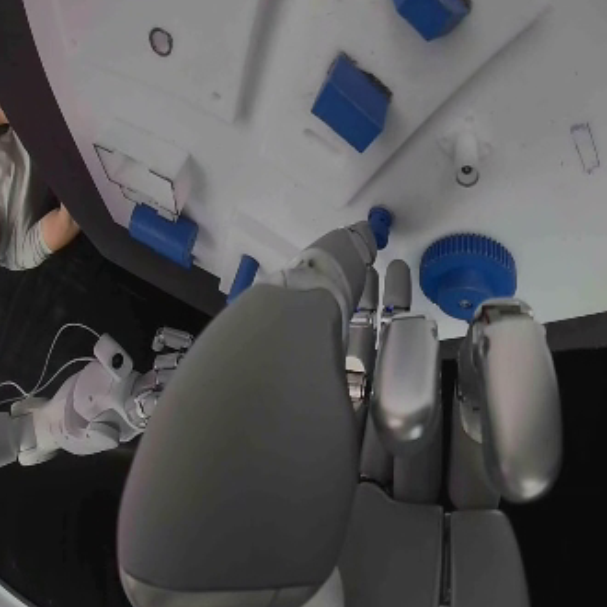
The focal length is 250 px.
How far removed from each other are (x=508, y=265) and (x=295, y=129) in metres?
0.121

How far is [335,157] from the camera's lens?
0.106 metres

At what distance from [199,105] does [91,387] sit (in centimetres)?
32.0

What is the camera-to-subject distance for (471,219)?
0.351ft

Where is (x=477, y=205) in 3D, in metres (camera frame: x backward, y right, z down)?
(-0.099, 0.083, -0.040)

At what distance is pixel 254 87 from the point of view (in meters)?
0.097

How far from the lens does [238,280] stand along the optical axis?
7.76 inches

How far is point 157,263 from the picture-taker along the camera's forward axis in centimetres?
37.6

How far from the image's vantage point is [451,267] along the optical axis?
0.125 meters

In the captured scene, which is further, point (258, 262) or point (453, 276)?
point (258, 262)

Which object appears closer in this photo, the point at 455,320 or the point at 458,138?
the point at 458,138

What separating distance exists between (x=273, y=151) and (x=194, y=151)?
0.063 meters

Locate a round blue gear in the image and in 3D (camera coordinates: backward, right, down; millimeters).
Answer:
[468,276], at (-118, 89, -14)

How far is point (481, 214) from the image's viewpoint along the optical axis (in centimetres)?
10.2

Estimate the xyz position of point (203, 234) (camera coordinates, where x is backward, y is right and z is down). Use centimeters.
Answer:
(-23.0, -9.8, -5.5)

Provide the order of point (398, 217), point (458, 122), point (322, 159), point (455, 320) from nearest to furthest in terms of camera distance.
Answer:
point (458, 122)
point (322, 159)
point (398, 217)
point (455, 320)

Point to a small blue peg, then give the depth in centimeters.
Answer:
[379,223], 12.8 centimeters

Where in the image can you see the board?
(289,2)

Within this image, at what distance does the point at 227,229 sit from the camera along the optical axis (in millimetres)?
208

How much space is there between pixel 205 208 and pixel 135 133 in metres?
0.075
